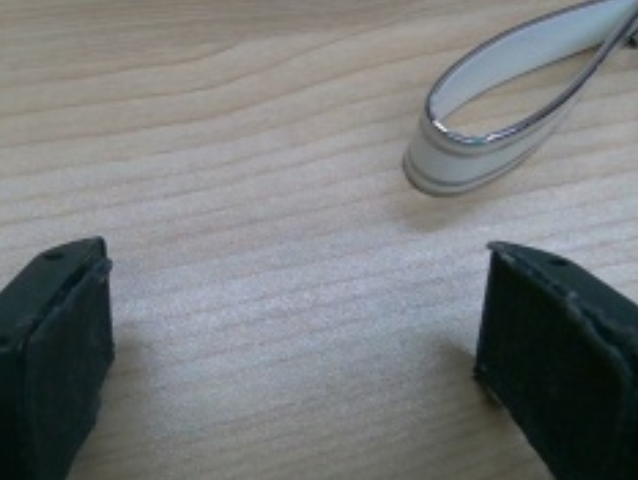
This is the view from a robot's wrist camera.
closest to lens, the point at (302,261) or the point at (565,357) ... the point at (565,357)
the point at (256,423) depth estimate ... 10 centimeters
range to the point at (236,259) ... 11 centimeters
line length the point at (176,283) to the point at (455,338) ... 5 centimeters
